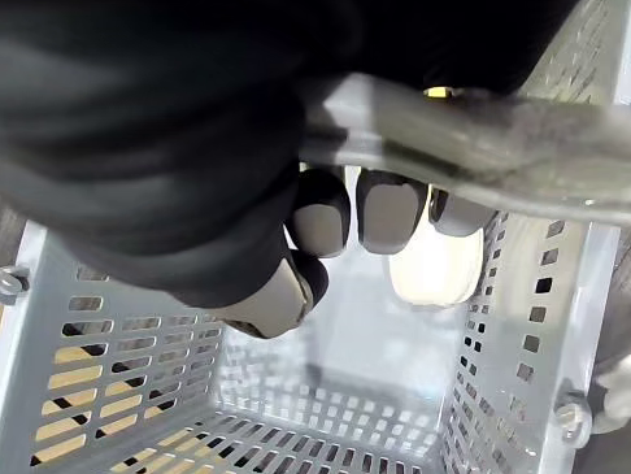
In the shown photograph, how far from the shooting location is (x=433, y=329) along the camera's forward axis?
1.185 ft

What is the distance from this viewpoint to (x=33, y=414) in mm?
212

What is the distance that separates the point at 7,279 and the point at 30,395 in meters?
0.065

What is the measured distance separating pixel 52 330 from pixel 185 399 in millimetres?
159

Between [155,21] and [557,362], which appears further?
[557,362]

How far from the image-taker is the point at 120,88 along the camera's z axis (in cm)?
4.3

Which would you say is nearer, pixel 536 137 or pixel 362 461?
pixel 536 137

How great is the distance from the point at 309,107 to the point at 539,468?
0.156 m

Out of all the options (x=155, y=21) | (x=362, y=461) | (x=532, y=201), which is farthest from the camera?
(x=362, y=461)

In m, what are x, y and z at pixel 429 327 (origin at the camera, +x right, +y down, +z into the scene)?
(0.108, 0.086, 0.362)

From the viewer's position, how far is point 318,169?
9.9cm

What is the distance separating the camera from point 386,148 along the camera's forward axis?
0.065 m

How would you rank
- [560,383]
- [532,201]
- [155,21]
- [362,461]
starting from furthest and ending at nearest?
[362,461] > [560,383] > [532,201] > [155,21]

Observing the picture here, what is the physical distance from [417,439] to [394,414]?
0.030m

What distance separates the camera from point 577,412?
0.129 metres

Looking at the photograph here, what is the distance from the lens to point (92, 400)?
25.0 cm

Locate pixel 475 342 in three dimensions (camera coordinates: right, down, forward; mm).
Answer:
(125, 82, 295)

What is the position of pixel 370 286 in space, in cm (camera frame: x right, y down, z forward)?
(5.4, 4.9, 37.9)

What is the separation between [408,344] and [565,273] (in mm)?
229

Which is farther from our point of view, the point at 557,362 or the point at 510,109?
the point at 557,362

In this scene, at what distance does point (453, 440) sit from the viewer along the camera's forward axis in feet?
0.967

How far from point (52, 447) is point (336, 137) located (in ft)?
0.891

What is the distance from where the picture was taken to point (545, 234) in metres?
0.185
